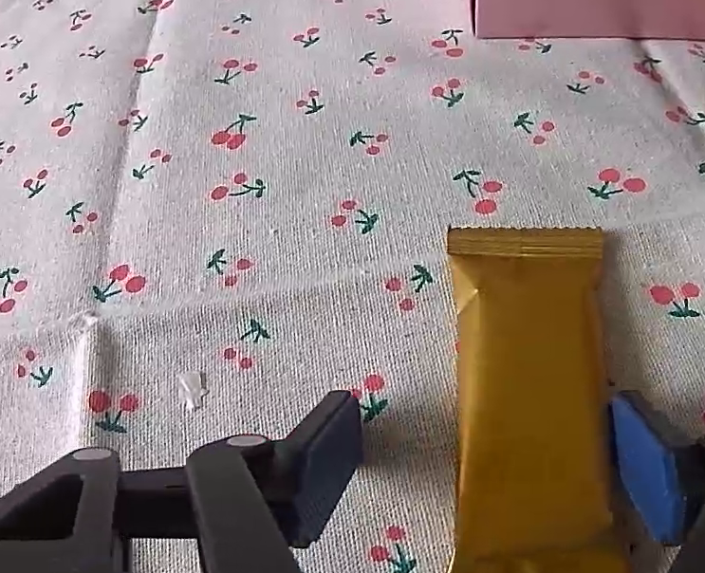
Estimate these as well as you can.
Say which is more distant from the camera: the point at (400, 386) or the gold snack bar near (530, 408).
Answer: the point at (400, 386)
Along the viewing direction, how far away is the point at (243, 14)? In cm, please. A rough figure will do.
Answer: 28 cm
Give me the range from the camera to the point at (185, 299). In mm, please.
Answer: 197 mm
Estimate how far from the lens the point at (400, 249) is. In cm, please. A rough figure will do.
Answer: 20 cm
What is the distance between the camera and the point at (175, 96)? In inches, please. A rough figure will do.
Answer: 10 in
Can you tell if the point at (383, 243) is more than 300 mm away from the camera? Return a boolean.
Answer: false
